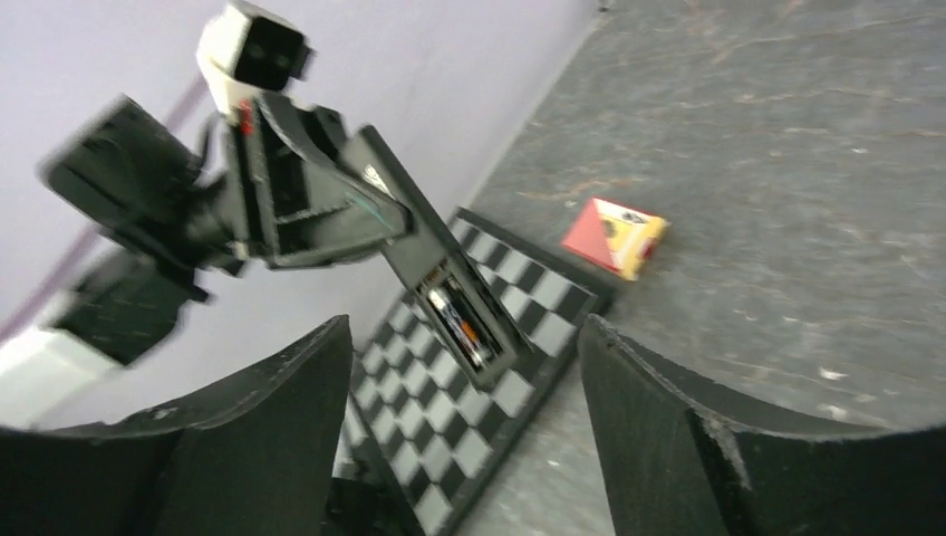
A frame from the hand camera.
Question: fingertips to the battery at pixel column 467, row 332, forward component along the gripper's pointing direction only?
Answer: 43 millimeters

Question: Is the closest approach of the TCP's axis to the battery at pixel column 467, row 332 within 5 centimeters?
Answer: no

